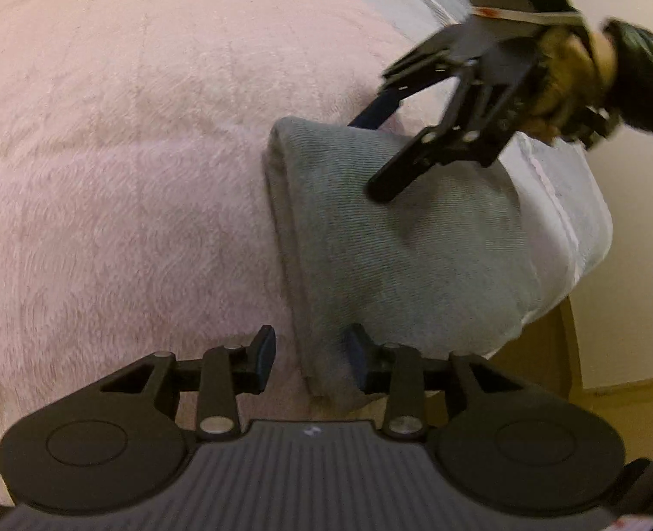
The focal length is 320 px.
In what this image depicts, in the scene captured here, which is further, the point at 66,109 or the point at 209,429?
the point at 66,109

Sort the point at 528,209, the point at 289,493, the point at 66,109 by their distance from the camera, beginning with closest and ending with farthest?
the point at 289,493, the point at 66,109, the point at 528,209

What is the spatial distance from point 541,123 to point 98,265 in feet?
0.961

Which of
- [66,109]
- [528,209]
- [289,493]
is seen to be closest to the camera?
[289,493]

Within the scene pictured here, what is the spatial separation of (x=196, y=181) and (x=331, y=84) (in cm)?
16.4

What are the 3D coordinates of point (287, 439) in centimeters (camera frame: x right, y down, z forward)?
(-0.8, 3.7, 6.1)

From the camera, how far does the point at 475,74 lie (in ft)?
0.505

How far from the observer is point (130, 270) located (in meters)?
0.144

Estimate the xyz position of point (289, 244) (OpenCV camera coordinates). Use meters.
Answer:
(-0.020, -0.011, 0.176)

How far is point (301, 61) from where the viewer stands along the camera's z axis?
25.5 cm

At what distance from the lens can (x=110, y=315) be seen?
0.131 m

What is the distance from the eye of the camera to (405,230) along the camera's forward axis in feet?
0.648

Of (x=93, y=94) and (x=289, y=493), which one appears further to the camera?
(x=93, y=94)

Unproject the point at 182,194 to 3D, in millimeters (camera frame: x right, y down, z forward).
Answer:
(-84, -42, 171)

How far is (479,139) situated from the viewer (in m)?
0.151

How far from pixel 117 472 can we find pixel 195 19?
1.130 feet

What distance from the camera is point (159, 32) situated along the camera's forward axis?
200 mm

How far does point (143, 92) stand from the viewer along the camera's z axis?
0.178m

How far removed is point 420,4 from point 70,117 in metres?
0.664

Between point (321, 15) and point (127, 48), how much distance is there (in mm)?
237

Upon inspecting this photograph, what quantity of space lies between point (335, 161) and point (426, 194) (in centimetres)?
7.0

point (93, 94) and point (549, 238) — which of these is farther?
point (549, 238)

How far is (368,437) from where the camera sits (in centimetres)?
6.2
